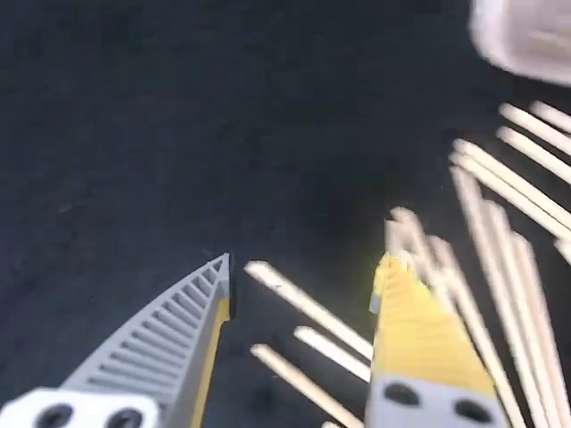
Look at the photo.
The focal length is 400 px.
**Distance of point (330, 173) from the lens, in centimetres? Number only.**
18.4

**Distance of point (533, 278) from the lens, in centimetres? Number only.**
18.9

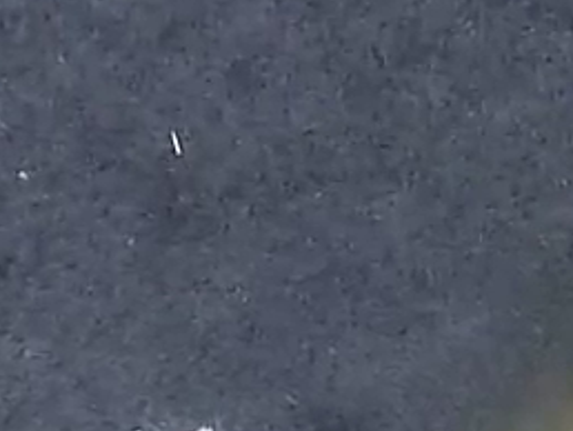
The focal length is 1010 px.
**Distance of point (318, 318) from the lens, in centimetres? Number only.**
14.7

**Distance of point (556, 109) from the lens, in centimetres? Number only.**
15.0

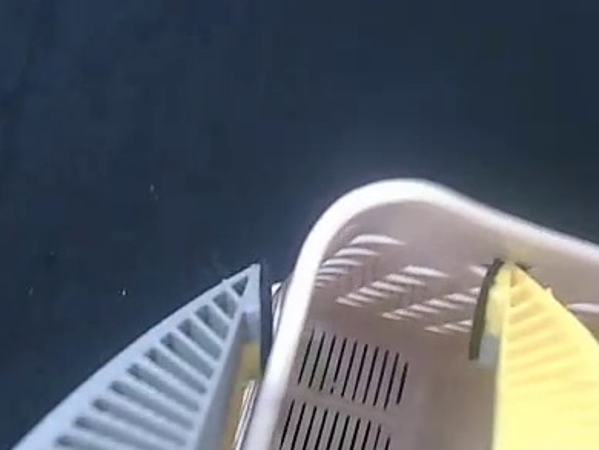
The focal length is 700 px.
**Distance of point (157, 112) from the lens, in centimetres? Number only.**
26.1

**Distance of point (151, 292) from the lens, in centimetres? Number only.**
24.8

